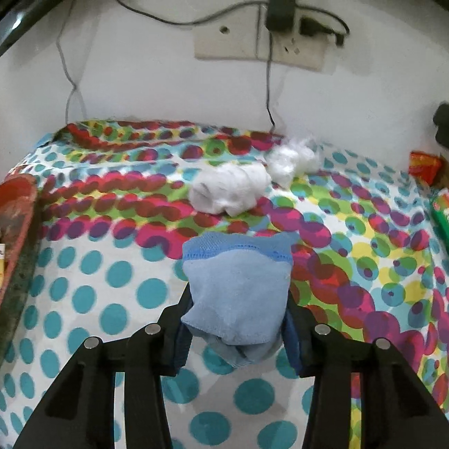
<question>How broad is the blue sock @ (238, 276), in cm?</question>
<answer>4.2</answer>
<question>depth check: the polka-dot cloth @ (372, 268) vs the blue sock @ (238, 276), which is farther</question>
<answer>polka-dot cloth</answer>
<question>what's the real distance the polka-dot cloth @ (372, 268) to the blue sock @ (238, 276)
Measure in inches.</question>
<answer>5.3</answer>
